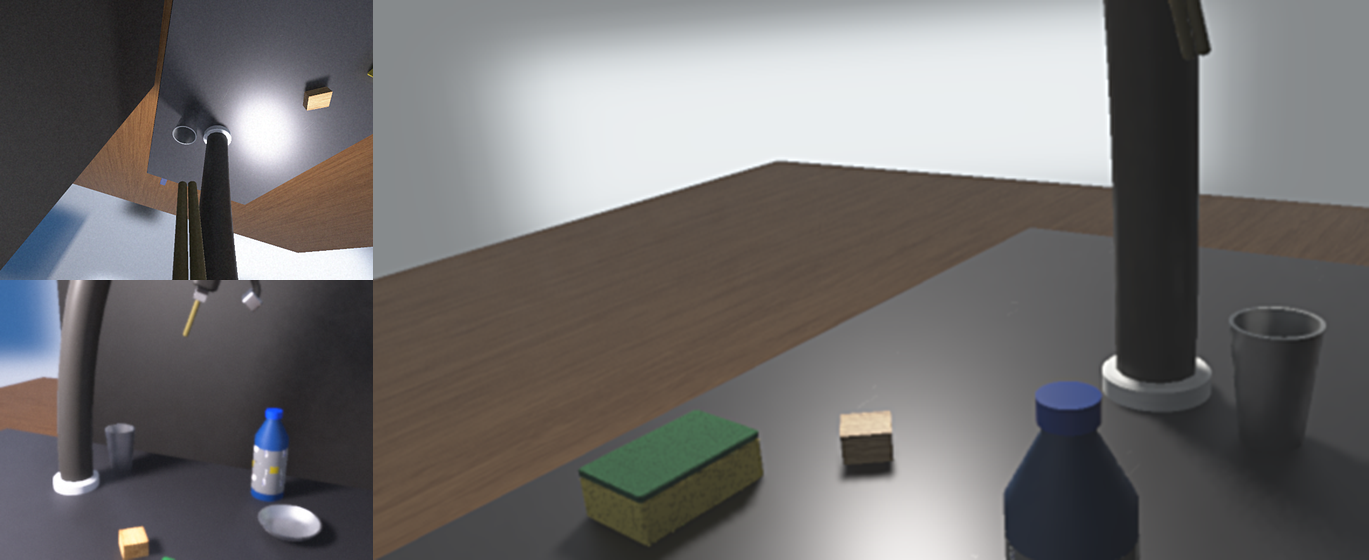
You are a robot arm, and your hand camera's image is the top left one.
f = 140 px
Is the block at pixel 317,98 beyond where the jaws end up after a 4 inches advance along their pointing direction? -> yes
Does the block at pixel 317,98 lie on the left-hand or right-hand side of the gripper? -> That's right.
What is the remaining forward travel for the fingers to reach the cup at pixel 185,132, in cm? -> 30.0 centimetres in the pointing direction.
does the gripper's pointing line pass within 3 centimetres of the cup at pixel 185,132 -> no
